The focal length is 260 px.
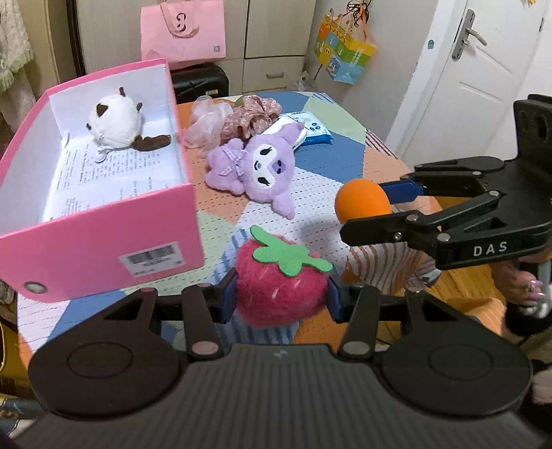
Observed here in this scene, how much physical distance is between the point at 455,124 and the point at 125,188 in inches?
49.23

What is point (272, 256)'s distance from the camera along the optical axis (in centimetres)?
14.4

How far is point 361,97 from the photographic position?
93.3 cm

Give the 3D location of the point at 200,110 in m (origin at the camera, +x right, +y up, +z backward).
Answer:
(-0.107, 0.141, -0.321)

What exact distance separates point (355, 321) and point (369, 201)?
0.116 m

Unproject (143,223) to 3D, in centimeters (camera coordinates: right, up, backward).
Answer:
(-8.9, -0.7, -15.2)

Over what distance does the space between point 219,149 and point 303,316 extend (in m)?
0.211

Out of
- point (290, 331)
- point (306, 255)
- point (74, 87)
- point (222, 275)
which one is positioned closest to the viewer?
point (306, 255)

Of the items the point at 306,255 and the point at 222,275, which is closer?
the point at 306,255

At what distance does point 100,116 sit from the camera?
0.269 meters

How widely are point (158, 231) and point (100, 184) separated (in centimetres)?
18.5

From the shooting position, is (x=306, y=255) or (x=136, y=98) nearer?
(x=306, y=255)

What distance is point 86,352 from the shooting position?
0.047 m

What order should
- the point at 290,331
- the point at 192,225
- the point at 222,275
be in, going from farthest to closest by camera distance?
the point at 222,275 > the point at 290,331 > the point at 192,225

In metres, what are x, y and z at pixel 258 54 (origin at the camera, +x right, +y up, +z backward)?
(-0.093, 0.740, -1.037)

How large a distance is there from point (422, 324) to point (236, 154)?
250mm

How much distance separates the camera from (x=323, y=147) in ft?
1.240

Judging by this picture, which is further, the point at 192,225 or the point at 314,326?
the point at 314,326

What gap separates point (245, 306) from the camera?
13.4 centimetres

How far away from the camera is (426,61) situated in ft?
2.088

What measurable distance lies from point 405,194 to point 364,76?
0.879 metres

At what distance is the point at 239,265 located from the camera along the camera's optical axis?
147 millimetres

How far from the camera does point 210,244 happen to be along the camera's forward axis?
249 millimetres
